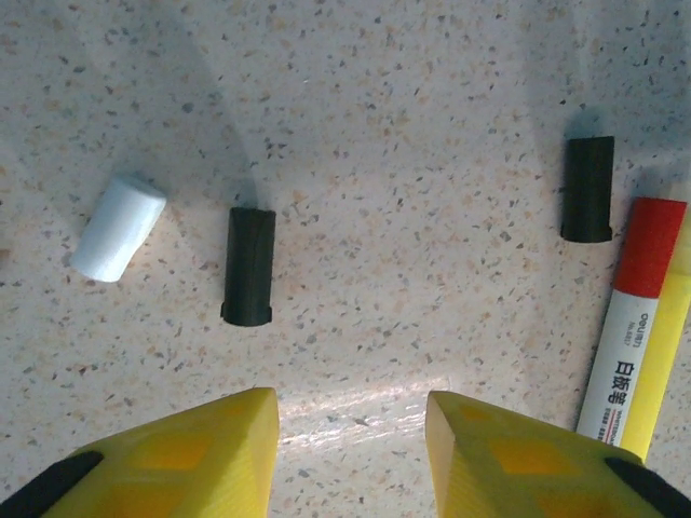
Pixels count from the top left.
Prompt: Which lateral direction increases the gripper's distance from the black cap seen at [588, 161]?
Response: left

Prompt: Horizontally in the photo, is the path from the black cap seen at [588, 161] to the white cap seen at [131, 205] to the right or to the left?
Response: left

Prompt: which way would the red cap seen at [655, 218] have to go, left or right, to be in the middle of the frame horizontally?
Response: left

